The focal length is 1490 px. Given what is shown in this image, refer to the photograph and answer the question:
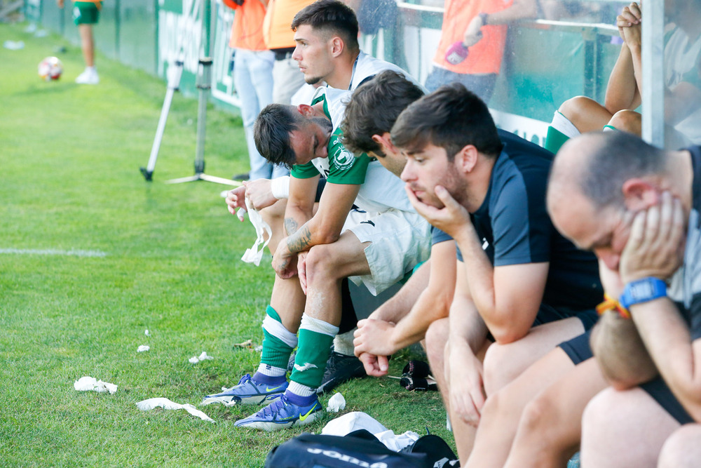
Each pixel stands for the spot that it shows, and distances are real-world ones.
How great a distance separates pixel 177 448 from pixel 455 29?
117 inches

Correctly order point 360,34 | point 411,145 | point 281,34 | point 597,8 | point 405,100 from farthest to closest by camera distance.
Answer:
1. point 281,34
2. point 360,34
3. point 597,8
4. point 405,100
5. point 411,145

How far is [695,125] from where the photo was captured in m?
4.36

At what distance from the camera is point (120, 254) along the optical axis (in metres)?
10.5

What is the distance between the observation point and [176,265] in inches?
397

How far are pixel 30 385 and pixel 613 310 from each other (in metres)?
3.88

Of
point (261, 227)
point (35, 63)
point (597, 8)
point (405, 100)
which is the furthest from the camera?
point (35, 63)

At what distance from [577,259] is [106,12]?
33274mm

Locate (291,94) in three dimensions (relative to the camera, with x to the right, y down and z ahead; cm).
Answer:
(-47, -110, 1177)

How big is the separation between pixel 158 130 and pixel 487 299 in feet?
35.7

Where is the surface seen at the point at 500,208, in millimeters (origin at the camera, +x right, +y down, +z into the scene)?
(403, -70, 4016)

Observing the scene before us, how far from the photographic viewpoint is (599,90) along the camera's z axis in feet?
20.9

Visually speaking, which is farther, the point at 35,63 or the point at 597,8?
the point at 35,63

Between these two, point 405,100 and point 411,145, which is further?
point 405,100

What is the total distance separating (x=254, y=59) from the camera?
1302 centimetres

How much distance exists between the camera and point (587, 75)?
651cm

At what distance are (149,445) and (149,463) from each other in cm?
29

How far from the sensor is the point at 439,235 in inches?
193

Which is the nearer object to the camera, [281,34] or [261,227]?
[261,227]

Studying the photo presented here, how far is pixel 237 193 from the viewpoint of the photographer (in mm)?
7496

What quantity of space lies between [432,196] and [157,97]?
21509 mm

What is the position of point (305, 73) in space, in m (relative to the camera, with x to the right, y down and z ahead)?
(-0.22, -0.78, 7.25)

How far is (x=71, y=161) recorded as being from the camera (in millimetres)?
16219
